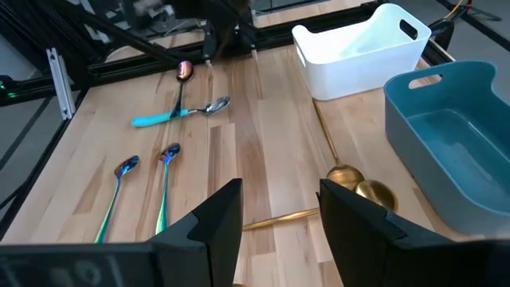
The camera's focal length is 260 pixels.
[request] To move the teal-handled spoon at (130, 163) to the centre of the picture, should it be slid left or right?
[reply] right
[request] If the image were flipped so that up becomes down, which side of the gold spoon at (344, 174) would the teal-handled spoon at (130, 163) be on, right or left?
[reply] left
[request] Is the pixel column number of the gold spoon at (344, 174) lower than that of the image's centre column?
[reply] no
